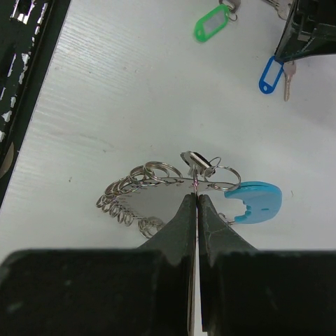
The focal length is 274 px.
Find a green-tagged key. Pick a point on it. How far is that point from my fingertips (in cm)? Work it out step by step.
Where the fingertips would meet: pixel (197, 199), depth ≈ 14.9 cm
Green-tagged key: pixel (209, 27), depth ≈ 28.2 cm
Forward = object depth − fingertip depth = 28.2 − 14.9 = 13.3 cm
Right of the fingertips ≈ 1.0 cm
Down from the fingertips ≈ -16.4 cm
Straight-line distance = √(forward² + right² + down²) = √(13.3² + 1.0² + (-16.4)²) = 21.1 cm
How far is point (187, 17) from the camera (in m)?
0.273
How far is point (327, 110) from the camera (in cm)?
37.0
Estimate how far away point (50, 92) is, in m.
0.230
